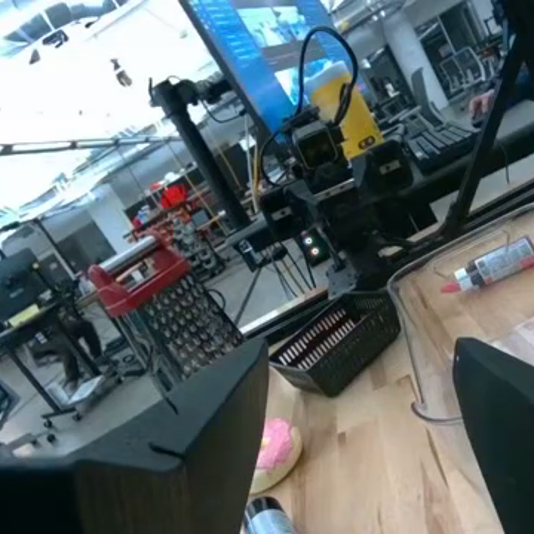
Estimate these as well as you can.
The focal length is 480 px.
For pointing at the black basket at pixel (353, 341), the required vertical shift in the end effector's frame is down.
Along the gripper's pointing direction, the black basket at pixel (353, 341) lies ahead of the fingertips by 39 centimetres.
